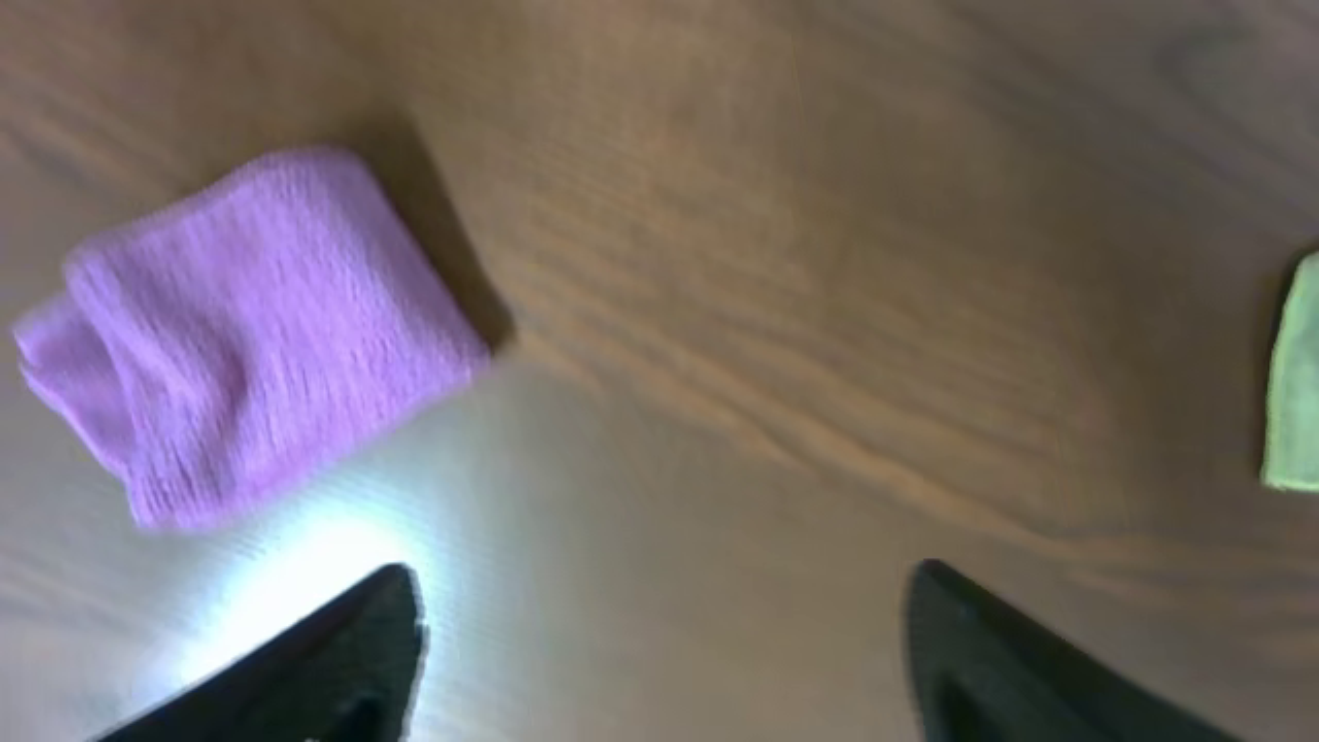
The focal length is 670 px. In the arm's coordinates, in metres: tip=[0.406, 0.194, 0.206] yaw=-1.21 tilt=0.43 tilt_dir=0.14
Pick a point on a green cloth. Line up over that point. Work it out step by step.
Green cloth: pixel (1289, 473)
Spot straight below the gripper: (609, 440)
Offset right in the picture ≈ 0.340 m
Offset up in the picture ≈ -0.017 m
Picture right, in the arm's axes = (cos(yaw), sin(yaw)) = (cos(-1.21), sin(-1.21)) = (0.353, -0.936)
Picture up, in the arm's axes = (-sin(yaw), cos(yaw)) = (0.936, 0.353)
Move = offset right * picture right + offset up * picture up = 0.340 * (0.353, -0.936) + (-0.017) * (0.936, 0.353) = (0.104, -0.324) m
New position = tip + move = (0.406, 0.194) + (0.104, -0.324) = (0.510, -0.130) m
Length of the move = sqrt(0.104^2 + (-0.324)^2) = 0.340 m
Lined up before the move (within 0.02 m)? 0.340 >= 0.02, so no
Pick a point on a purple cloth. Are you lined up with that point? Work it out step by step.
Purple cloth: pixel (254, 330)
Spot straight below the gripper: (609, 440)
Offset right in the picture ≈ -0.140 m
Offset up in the picture ≈ 0.049 m
Picture right, in the arm's axes = (cos(yaw), sin(yaw)) = (cos(-1.21), sin(-1.21)) = (0.353, -0.936)
Picture up, in the arm's axes = (-sin(yaw), cos(yaw)) = (0.936, 0.353)
Move = offset right * picture right + offset up * picture up = -0.140 * (0.353, -0.936) + 0.049 * (0.936, 0.353) = (-0.004, 0.148) m
New position = tip + move = (0.406, 0.194) + (-0.004, 0.148) = (0.402, 0.342) m
Length of the move = sqrt((-0.004)^2 + 0.148^2) = 0.148 m
Lined up (within 0.02 m)? 0.148 >= 0.02, so no
